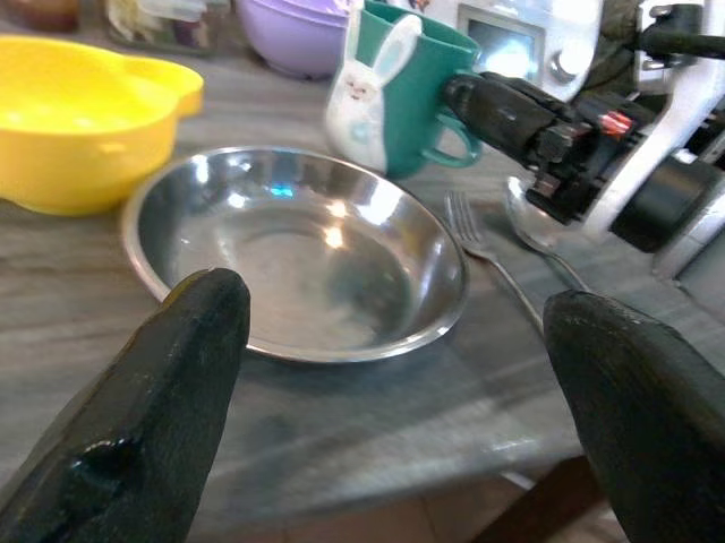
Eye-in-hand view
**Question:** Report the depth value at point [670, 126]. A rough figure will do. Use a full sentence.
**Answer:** The camera sees point [670, 126] at a depth of 19 cm.

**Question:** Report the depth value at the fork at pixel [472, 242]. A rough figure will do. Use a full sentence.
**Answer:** The camera sees the fork at pixel [472, 242] at a depth of 31 cm.

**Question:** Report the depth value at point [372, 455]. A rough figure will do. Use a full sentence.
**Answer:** The camera sees point [372, 455] at a depth of 17 cm.

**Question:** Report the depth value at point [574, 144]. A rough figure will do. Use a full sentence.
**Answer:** The camera sees point [574, 144] at a depth of 21 cm.

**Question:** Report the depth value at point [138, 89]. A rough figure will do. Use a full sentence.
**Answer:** The camera sees point [138, 89] at a depth of 25 cm.

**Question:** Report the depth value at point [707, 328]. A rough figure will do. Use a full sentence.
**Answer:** The camera sees point [707, 328] at a depth of 32 cm.

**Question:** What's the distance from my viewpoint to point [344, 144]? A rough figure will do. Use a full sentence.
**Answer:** Point [344, 144] sits 28 cm from the camera.

